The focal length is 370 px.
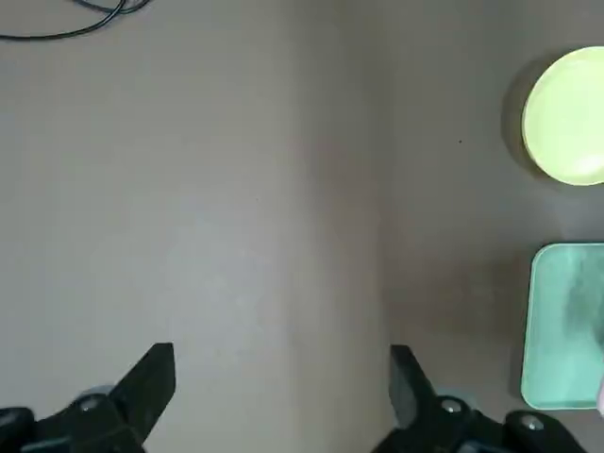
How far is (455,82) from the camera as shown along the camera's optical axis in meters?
0.508

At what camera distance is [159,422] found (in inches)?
22.35

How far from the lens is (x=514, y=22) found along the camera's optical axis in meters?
0.499

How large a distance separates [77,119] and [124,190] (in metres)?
0.113

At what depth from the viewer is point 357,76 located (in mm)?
504

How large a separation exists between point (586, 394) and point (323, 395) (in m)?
0.419

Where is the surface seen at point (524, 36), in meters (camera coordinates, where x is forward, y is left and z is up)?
(0.502, -0.305, 0.271)

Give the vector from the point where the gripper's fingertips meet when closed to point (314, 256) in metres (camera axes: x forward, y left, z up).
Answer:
(0.381, -0.024, 0.015)

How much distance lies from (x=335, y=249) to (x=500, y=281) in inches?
10.10

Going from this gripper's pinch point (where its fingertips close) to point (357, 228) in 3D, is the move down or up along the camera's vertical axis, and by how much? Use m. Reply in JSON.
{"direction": "up", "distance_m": 0.055}

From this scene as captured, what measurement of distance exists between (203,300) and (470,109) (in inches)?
18.65

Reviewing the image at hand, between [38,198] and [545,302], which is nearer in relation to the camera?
[38,198]

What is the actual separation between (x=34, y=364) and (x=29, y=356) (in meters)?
0.015

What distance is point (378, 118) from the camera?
512mm

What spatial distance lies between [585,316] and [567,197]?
18.8 cm

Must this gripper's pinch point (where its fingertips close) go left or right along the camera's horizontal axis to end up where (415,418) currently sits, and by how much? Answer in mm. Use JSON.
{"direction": "right", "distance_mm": 38}

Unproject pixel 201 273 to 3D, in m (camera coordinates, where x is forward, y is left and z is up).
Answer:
(0.536, 0.149, -0.061)

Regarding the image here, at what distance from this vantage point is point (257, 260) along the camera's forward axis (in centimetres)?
53.5

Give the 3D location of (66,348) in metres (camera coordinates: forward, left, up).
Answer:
(0.547, 0.357, -0.177)

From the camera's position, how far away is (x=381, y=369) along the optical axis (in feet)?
1.853

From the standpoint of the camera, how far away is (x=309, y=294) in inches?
21.46

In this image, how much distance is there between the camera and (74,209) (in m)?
0.518

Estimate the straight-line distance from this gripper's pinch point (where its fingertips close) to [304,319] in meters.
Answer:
0.403

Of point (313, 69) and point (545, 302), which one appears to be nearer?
point (313, 69)
